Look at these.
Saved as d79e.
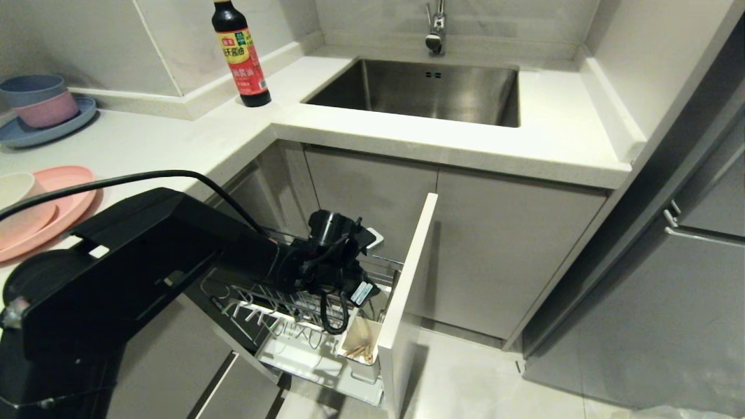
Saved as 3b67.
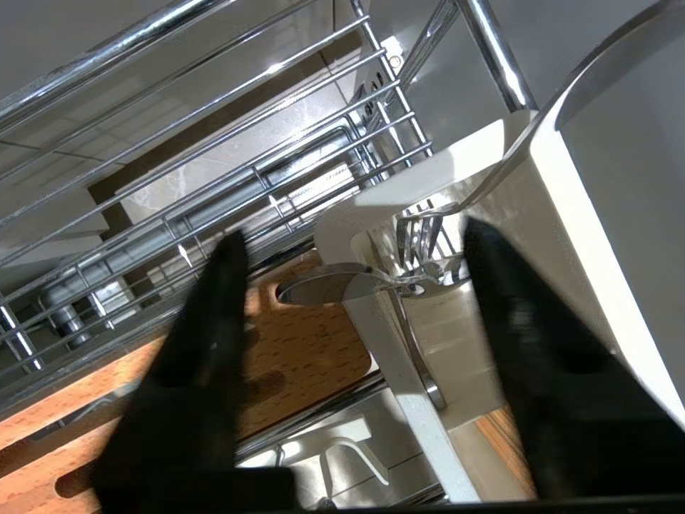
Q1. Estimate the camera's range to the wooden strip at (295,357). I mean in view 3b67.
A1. 5.7 inches

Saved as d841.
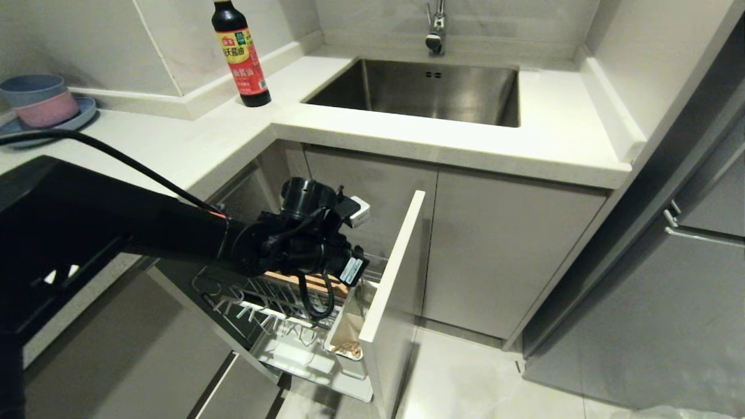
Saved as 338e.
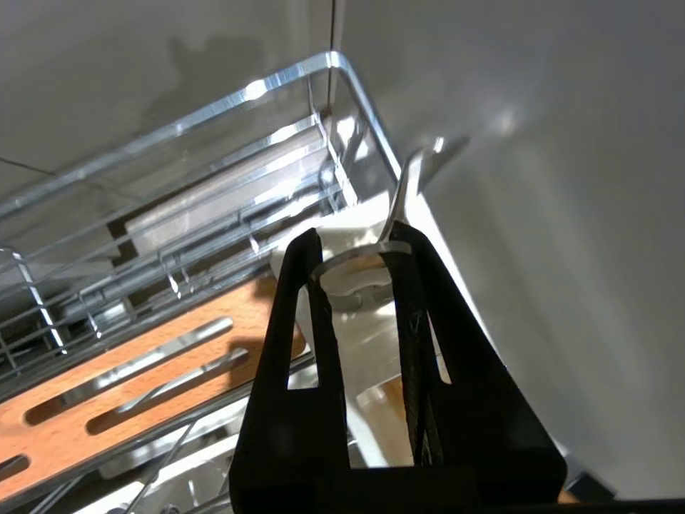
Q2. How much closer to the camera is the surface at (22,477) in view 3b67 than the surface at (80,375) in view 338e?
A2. 2.7 inches

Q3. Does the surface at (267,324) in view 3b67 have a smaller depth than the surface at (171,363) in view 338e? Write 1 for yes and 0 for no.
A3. 1

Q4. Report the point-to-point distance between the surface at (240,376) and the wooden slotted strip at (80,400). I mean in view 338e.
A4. 3.1 inches

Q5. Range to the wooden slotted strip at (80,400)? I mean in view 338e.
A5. 8.5 inches

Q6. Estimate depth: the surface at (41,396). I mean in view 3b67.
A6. 5.8 inches

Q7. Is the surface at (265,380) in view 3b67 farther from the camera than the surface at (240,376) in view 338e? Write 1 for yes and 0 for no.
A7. 0

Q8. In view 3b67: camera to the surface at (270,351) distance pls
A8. 5.7 inches

